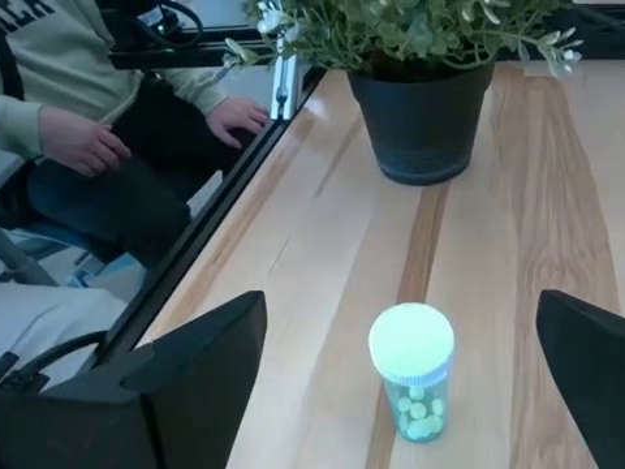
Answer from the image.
[request] If air were blown at the potted plant located at <416, 47> from the photo's middle outward, which way would the potted plant located at <416, 47> be pushed, left or right?
[reply] right
[request] To look directly at the potted plant located at <416, 47>, should a person sharing the camera's viewpoint turn left or right?
[reply] right
[request] Which side should I shove the white cap located at <413, 336> from, left or right, so it slides out of the frame across the closer side edge?
[reply] left
